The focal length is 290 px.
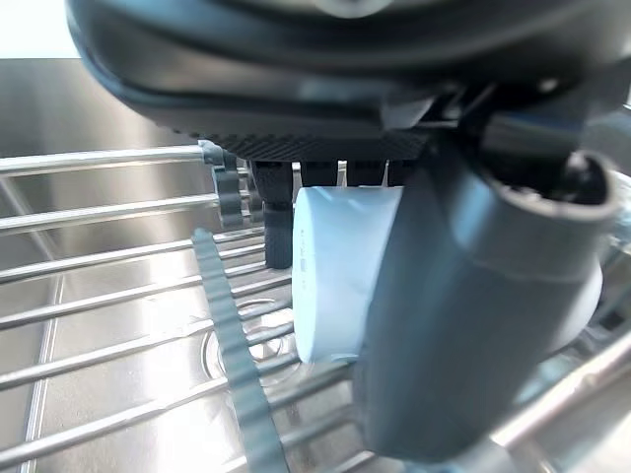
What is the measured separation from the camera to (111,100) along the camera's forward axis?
10.55 inches

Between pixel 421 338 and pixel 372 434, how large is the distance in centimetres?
3.5

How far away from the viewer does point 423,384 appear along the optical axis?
63 mm

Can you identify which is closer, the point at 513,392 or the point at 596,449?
the point at 513,392

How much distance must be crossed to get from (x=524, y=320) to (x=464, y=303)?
1.1 cm

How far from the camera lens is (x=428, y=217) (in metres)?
0.055

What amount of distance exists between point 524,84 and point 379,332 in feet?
0.179

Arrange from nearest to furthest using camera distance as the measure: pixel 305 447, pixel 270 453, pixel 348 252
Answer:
pixel 348 252
pixel 270 453
pixel 305 447

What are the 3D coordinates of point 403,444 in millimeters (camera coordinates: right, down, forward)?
(18, 48, 72)

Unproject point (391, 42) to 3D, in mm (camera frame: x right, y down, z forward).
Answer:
(8, -29, 40)

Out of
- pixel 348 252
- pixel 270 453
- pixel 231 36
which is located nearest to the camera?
pixel 231 36

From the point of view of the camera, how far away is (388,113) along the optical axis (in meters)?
0.051

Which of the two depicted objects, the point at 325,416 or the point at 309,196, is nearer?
the point at 309,196

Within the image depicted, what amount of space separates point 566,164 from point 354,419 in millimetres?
76

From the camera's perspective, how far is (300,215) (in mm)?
100

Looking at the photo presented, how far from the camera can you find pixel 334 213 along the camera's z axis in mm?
85

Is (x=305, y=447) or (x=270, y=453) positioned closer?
(x=270, y=453)

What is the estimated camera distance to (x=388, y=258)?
69 millimetres

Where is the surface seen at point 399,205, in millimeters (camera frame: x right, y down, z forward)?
(16, -10, 66)

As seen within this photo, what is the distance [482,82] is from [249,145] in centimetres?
5.3

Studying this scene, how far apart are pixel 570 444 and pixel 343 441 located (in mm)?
91

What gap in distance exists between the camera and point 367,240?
8.0cm

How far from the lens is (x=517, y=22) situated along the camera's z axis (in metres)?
0.038
